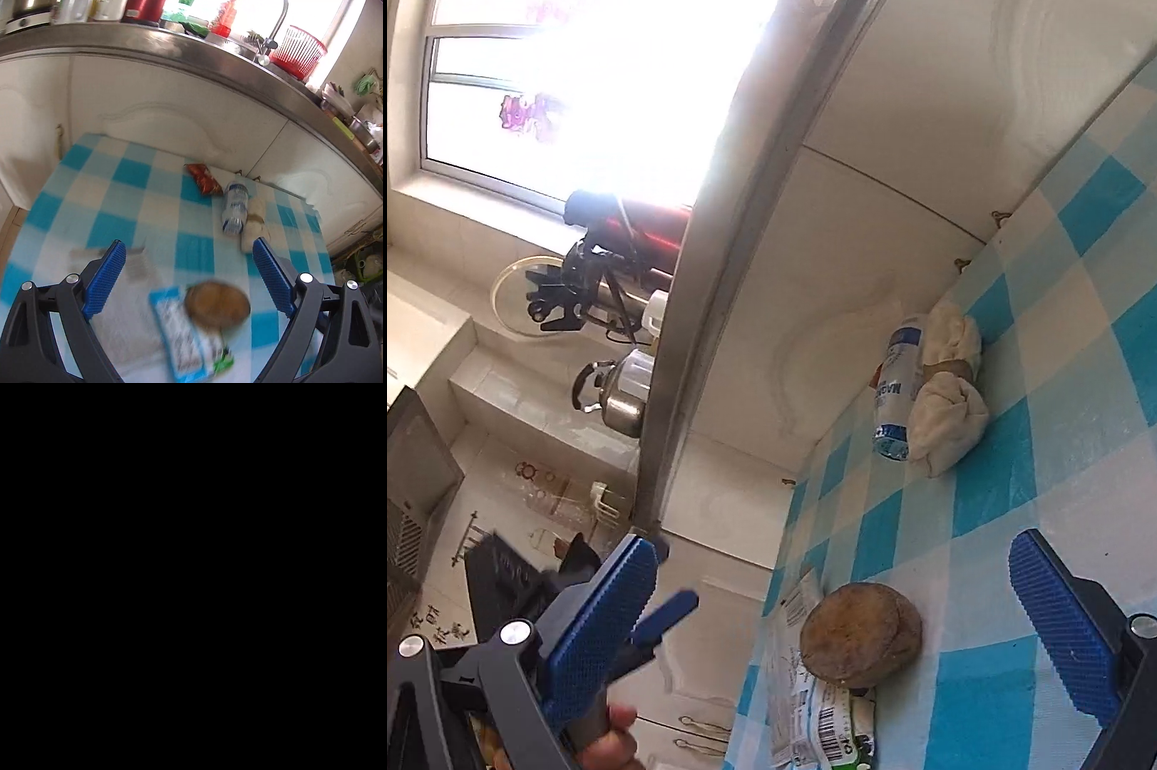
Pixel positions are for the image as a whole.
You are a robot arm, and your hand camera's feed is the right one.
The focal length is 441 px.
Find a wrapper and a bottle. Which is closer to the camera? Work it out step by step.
Wrapper: pixel (827, 734), depth: about 18.6 cm
Bottle: pixel (898, 392), depth: about 26.6 cm
Compare the depths: 18.6 < 26.6
Answer: wrapper
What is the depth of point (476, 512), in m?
1.076
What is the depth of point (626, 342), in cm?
110.5
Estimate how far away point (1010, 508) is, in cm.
17.7
